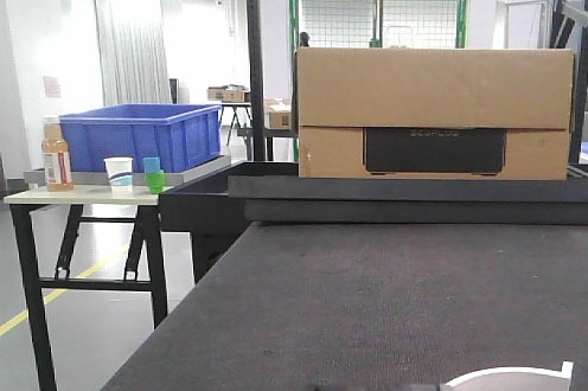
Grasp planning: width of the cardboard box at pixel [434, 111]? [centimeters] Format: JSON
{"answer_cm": 21.6}
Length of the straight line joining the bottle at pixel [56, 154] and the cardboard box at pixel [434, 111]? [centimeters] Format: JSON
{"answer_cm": 100.7}
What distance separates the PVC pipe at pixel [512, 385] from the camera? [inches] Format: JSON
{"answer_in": 18.1}
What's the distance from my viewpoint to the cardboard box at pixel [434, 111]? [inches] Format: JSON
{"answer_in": 39.1}
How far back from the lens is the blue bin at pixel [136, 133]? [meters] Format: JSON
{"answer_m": 1.585}
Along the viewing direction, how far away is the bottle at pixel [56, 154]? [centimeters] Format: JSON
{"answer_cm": 147.6}
